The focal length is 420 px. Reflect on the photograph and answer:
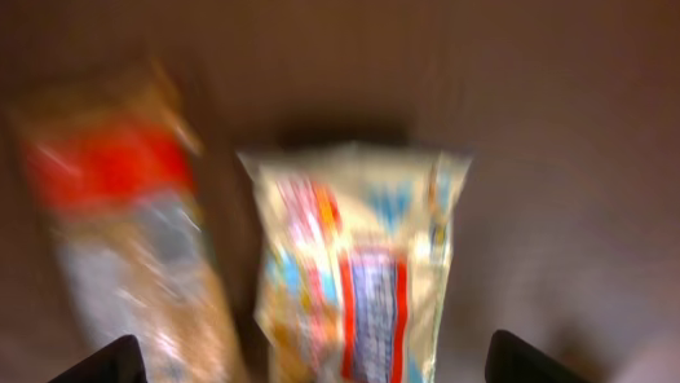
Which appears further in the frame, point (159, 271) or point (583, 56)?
point (583, 56)

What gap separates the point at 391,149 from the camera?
0.274m

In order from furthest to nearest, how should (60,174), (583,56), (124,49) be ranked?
(583,56) > (124,49) > (60,174)

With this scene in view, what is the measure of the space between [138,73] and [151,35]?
23 millimetres

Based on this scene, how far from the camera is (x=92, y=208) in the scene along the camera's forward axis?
0.216m

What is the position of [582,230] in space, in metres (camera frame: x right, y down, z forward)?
(0.170, 0.028, 0.301)

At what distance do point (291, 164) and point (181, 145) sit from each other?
0.071m

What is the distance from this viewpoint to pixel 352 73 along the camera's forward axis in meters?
0.266

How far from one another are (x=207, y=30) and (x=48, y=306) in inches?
7.78

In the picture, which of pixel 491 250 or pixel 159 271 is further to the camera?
pixel 491 250

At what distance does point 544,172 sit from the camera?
0.292 meters

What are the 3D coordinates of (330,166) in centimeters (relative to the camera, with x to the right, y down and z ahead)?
(-0.5, -1.3, 22.5)

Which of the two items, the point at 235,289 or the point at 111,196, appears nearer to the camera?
the point at 111,196

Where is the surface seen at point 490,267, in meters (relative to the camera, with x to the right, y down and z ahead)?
(0.104, 0.053, 0.293)

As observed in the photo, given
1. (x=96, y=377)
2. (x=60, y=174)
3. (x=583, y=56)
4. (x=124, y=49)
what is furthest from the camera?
(x=583, y=56)

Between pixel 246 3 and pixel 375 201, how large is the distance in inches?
5.59

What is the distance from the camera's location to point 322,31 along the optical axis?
260 millimetres

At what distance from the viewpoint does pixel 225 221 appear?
263 millimetres

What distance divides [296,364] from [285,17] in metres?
0.207

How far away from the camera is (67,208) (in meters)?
0.215

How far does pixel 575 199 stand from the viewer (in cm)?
29.8

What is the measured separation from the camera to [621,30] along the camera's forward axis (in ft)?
0.953

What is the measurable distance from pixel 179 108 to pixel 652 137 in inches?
12.49
